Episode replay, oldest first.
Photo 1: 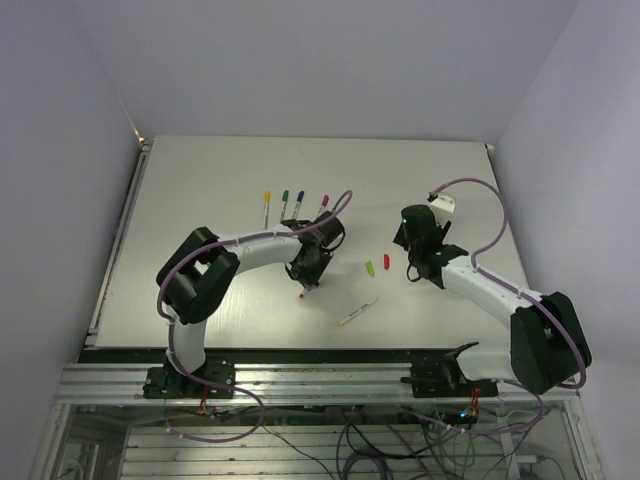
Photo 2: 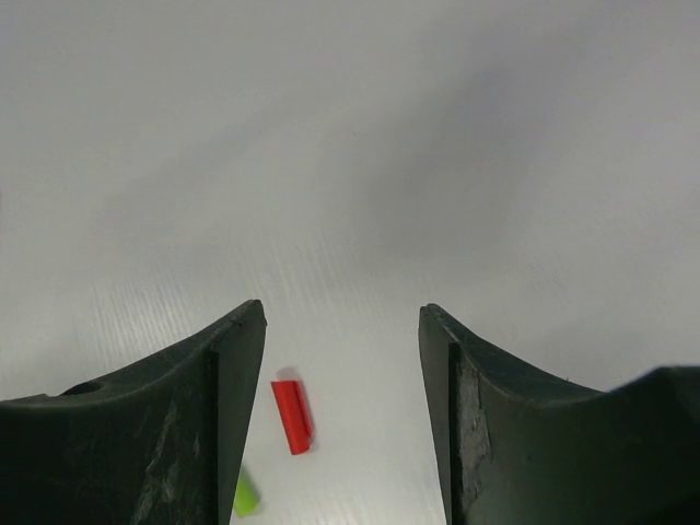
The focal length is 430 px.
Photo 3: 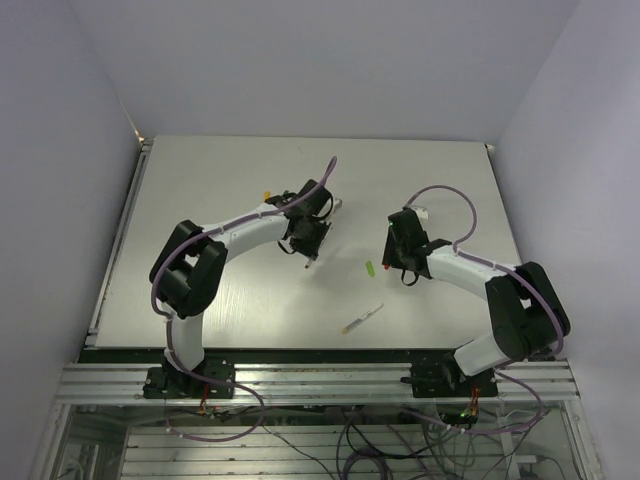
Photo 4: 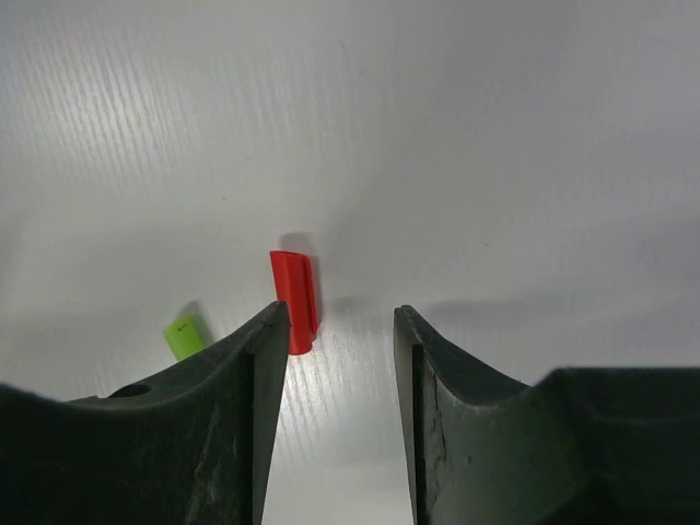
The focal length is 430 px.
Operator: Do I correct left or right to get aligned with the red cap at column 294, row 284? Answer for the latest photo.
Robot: left
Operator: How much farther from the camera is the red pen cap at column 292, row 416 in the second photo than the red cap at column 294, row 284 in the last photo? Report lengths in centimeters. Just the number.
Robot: 7.3
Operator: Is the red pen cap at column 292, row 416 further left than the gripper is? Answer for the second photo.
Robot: Yep
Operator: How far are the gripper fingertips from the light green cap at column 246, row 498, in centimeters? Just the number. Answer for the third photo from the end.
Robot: 15.7
